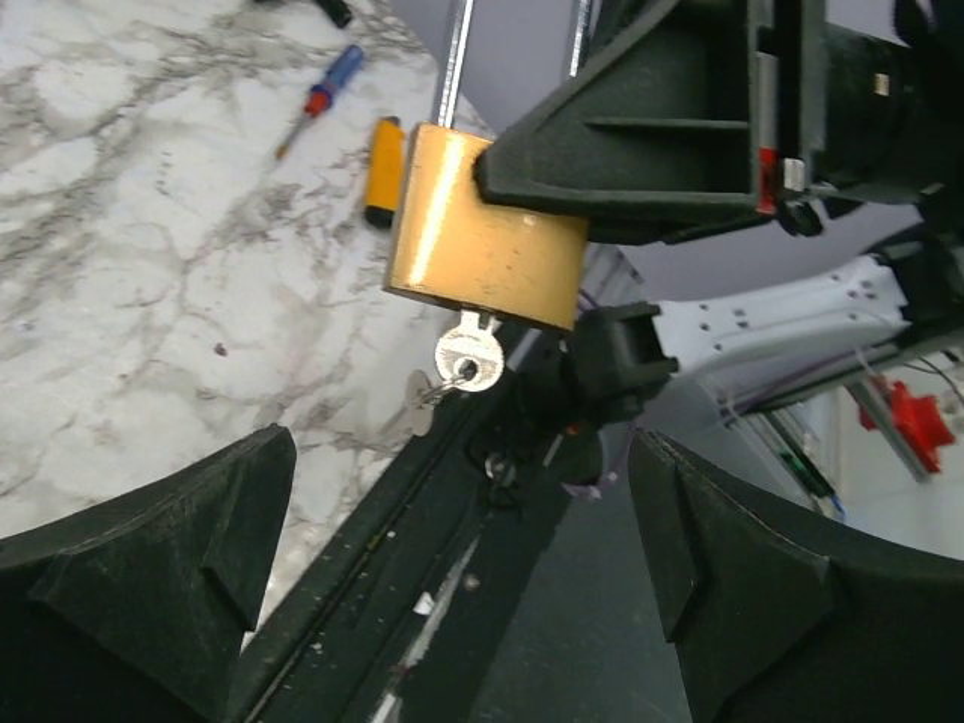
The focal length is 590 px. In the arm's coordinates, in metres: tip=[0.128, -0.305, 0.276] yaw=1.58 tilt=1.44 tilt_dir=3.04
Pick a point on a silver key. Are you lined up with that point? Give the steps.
Silver key: pixel (470, 353)
Where the gripper would land if lowered straight down: (179, 588)
Offset right in the picture ≈ 0.000 m
Offset up in the picture ≈ 0.026 m
Picture right, in the arm's axes = (cos(yaw), sin(yaw)) = (cos(1.58), sin(1.58)) = (-0.009, 1.000)
Picture up, in the arm's axes = (-sin(yaw), cos(yaw)) = (-1.000, -0.009)
Move = offset right × picture right + offset up × picture up = 0.000 × (-0.009, 1.000) + 0.026 × (-1.000, -0.009) = (-0.026, 0.000) m
Target = tip + move = (0.128, -0.305) + (-0.026, 0.000) = (0.102, -0.305) m
Distance to move = √((-0.026)² + 0.000²) = 0.026 m
Lined up (within 0.02 m)? 0.026 ≥ 0.02, so no
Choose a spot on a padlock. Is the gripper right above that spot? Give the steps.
Padlock: pixel (467, 252)
Where the gripper would land if lowered straight down: (179, 588)
Offset right in the picture ≈ -0.011 m (measured in the arm's xy plane; from this camera angle, the point appears right of the landing spot)
Offset up in the picture ≈ 0.046 m
Picture right, in the arm's axes = (cos(yaw), sin(yaw)) = (cos(1.58), sin(1.58)) = (-0.009, 1.000)
Picture up, in the arm's axes = (-sin(yaw), cos(yaw)) = (-1.000, -0.009)
Move = offset right × picture right + offset up × picture up = -0.011 × (-0.009, 1.000) + 0.046 × (-1.000, -0.009) = (-0.046, -0.011) m
Target = tip + move = (0.128, -0.305) + (-0.046, -0.011) = (0.082, -0.316) m
Distance to move = √((-0.046)² + (-0.011)²) = 0.047 m
Lined up (within 0.02 m)? 0.047 ≥ 0.02, so no
